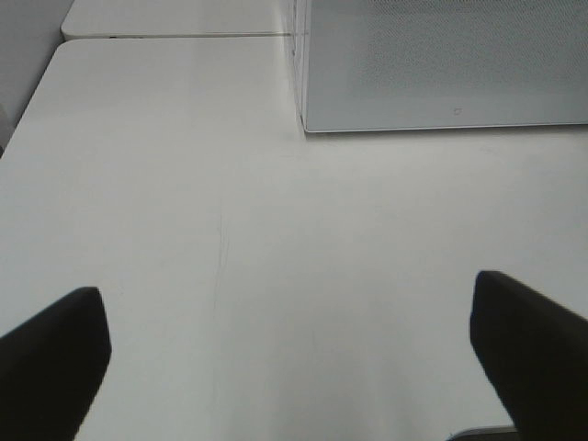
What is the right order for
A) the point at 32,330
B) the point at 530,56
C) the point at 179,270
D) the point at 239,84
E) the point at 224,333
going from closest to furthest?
1. the point at 32,330
2. the point at 224,333
3. the point at 179,270
4. the point at 530,56
5. the point at 239,84

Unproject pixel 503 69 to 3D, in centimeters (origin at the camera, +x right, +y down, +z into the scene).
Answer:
(21.3, -13.3, 46.3)

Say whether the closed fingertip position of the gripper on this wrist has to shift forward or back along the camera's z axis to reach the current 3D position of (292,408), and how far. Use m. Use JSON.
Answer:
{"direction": "forward", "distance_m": 0.211}

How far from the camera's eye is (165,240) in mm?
432

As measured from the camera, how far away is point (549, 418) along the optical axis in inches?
3.60

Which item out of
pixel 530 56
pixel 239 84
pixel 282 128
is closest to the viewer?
pixel 530 56

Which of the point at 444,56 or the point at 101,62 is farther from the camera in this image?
the point at 101,62

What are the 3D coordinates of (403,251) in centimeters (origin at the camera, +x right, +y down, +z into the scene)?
(10.4, 4.7, 42.2)

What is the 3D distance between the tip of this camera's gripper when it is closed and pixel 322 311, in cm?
27.0

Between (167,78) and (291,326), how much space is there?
1.279 ft

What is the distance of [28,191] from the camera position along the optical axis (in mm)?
474

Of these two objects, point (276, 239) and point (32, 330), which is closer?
point (32, 330)

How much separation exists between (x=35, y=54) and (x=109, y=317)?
1.377 ft

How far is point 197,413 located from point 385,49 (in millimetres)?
355

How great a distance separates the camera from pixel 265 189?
47.4cm

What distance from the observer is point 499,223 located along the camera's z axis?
1.446 feet

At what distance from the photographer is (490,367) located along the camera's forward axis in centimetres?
11.4

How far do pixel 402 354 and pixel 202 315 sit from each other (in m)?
0.165

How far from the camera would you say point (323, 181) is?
48.1cm

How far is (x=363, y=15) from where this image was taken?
1.346 feet

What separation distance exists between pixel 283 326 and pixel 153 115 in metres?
0.320

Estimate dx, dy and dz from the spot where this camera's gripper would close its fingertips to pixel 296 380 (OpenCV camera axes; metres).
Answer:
(0.003, 0.105, 0.224)

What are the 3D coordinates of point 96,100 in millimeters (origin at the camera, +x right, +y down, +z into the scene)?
(-246, -126, 574)

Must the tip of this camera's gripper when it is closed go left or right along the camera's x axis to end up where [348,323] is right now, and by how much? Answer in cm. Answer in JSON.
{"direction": "right", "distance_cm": 4.7}

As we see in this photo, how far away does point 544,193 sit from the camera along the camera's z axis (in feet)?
1.528

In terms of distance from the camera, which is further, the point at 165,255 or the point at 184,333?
the point at 165,255

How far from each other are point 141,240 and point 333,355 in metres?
0.208
